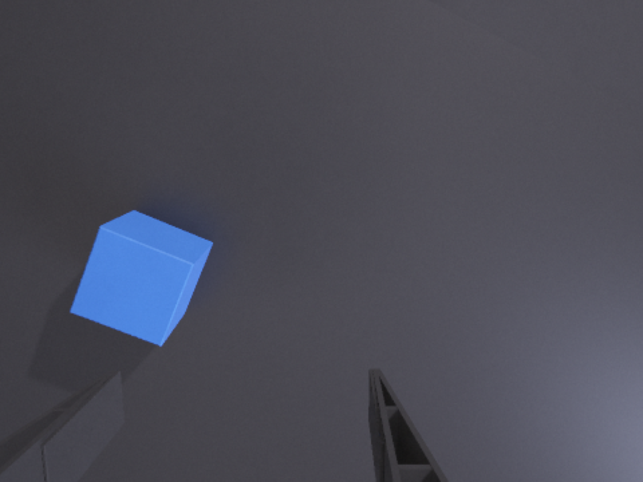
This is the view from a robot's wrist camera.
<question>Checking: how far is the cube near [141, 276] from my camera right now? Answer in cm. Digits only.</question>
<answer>20.9</answer>
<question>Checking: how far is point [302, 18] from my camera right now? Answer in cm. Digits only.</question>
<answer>22.4</answer>
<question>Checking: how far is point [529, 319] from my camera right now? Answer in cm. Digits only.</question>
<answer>25.6</answer>
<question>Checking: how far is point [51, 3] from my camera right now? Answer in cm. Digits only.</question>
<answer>22.2</answer>
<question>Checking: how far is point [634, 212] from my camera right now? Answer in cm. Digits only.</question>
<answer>24.4</answer>
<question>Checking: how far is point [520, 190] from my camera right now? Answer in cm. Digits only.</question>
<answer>24.1</answer>
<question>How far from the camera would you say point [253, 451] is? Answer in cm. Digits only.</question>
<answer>27.2</answer>
